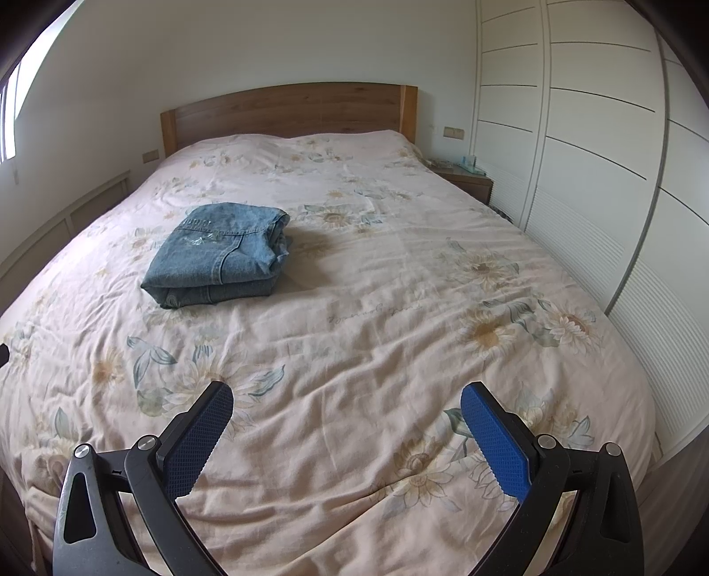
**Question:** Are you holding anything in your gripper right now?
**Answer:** No, your gripper is open and isn't holding anything.

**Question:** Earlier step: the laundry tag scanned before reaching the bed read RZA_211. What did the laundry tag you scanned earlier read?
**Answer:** RZA_211

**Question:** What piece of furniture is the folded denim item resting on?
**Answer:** The bed

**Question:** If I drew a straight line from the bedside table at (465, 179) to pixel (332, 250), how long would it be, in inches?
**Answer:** Around 57.3 inches, point to point.

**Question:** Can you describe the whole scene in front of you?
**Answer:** You are facing a large bed with a wooden headboard and a pale floral cover, with folded blue denim lying on it. White paneled wardrobe doors stand on the right, and a small wooden bedside table is near the head of the bed. Your two gripper fingers are open in the foreground.

